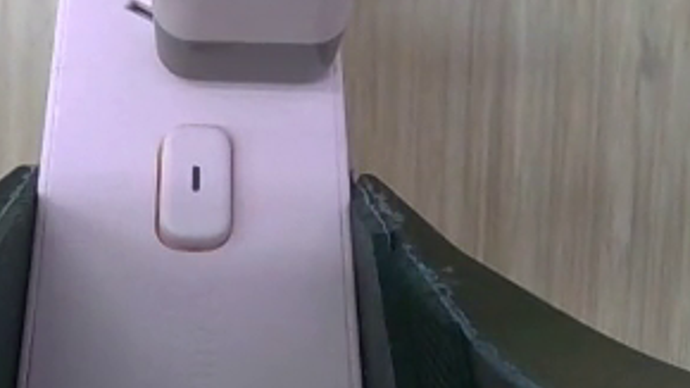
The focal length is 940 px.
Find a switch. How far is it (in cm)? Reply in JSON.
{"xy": [193, 220], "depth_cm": 12.4}
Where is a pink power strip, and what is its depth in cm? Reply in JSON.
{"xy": [193, 346], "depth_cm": 11.9}
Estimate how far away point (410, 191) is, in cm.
23.5
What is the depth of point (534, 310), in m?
0.092
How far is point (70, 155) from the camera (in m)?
0.131
